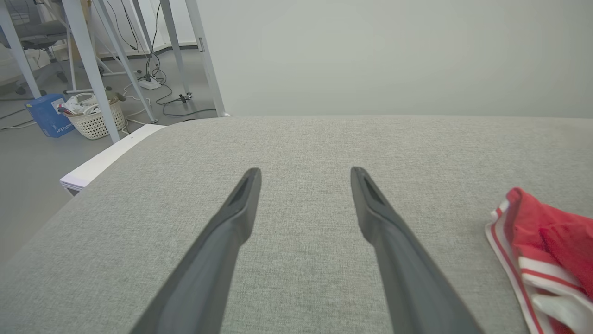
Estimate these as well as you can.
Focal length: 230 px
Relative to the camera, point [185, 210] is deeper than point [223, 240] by 16.6 centimeters.
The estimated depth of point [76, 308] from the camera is 16.6 centimeters.
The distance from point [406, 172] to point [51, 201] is 125.3 centimeters.
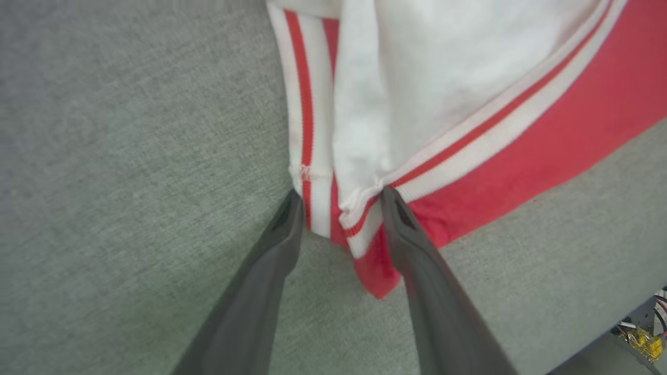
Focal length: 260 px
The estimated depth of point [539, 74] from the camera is 9.5 centimeters.
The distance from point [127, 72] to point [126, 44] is 0.8 centimeters.
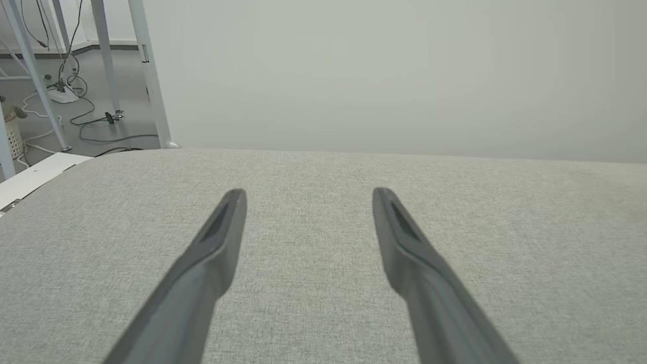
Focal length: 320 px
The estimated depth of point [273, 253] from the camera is 27.3 centimeters.
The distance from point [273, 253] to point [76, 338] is 15.2 centimeters.
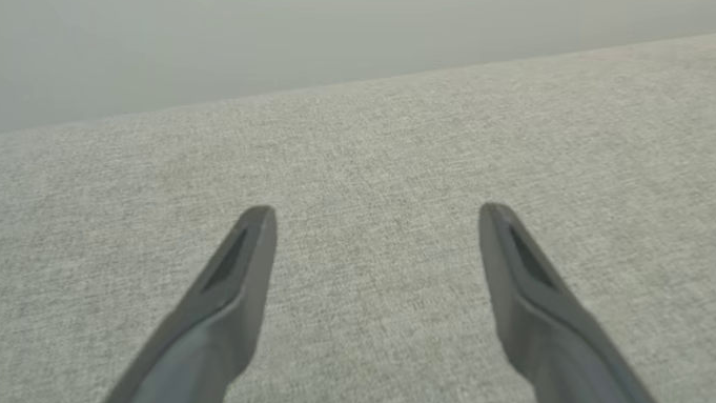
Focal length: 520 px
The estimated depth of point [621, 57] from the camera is 31.5 centimeters.
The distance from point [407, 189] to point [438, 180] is 1.4 centimeters.
